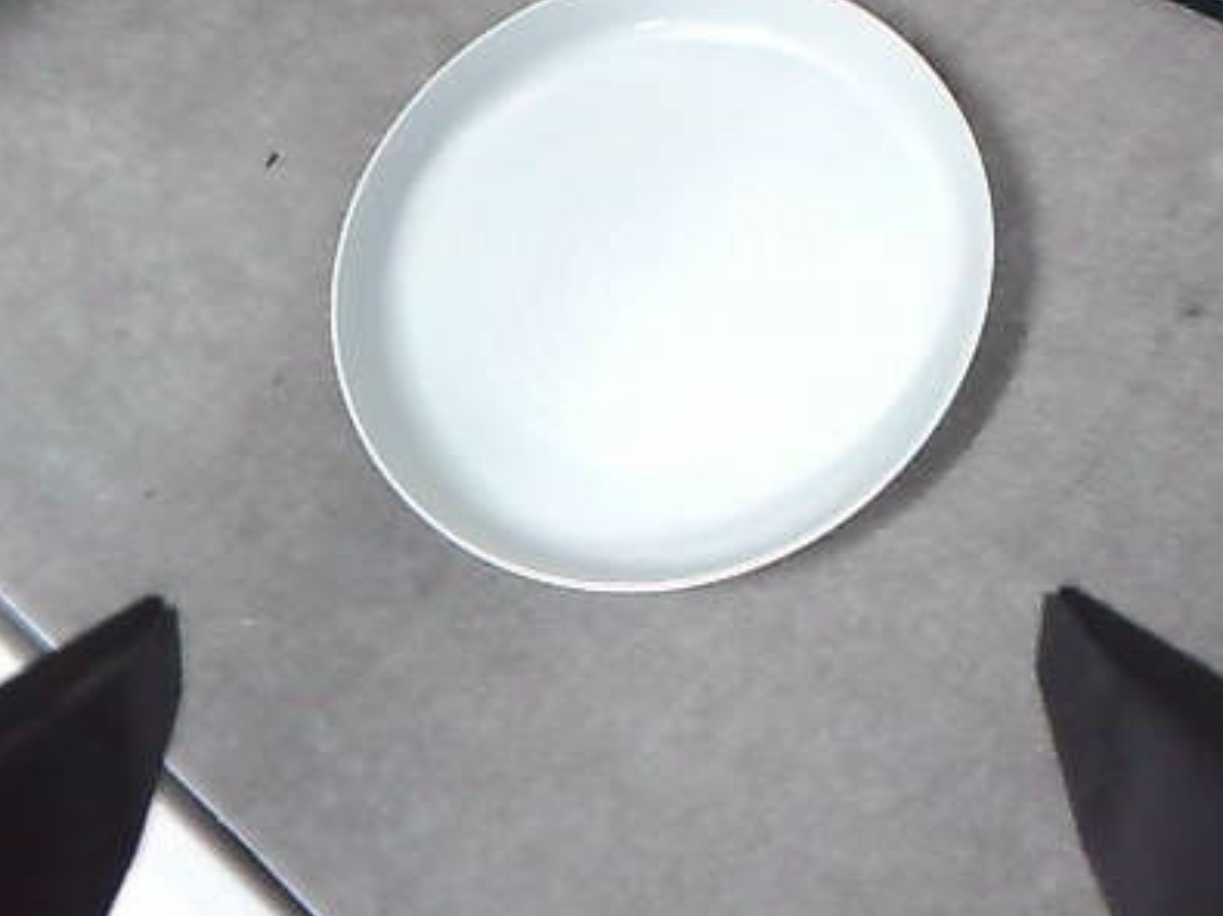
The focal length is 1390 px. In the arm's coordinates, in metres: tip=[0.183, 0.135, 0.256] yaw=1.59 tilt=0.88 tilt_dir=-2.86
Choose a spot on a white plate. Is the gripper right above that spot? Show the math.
White plate: at (664, 283)
Going straight down, the gripper lands at: (914, 868)
Offset right in the image ≈ -0.053 m
Offset up in the image ≈ 0.152 m
Image right, in the arm's axes = (cos(yaw), sin(yaw)) = (cos(1.59), sin(1.59)) = (-0.019, 1.000)
Image up, in the arm's axes = (-sin(yaw), cos(yaw)) = (-1.000, -0.019)
Move = offset right × image right + offset up × image up = -0.053 × (-0.019, 1.000) + 0.152 × (-1.000, -0.019) = (-0.151, -0.056) m
Goal = tip + move = (0.183, 0.135) + (-0.151, -0.056) = (0.032, 0.079) m
Length of the move = √((-0.151)² + (-0.056)²) = 0.161 m
Lined up (within 0.02 m)? 0.161 ≥ 0.02, so no
